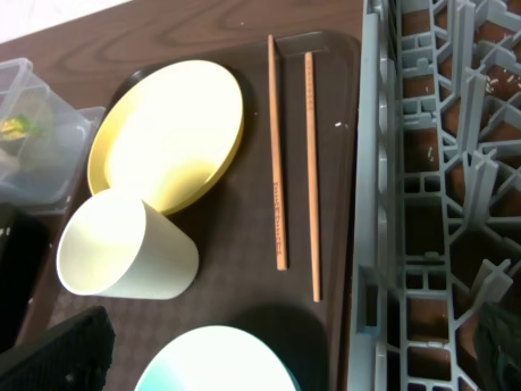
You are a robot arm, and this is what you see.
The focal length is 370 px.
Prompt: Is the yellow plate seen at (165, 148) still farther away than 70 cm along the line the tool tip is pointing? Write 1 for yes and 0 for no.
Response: 0

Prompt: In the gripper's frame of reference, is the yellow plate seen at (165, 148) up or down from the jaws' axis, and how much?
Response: 3.7 cm down

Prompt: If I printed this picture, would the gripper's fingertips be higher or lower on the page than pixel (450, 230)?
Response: lower

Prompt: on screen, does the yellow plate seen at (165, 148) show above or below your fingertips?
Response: above

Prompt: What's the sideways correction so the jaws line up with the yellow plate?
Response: 12.9 cm left

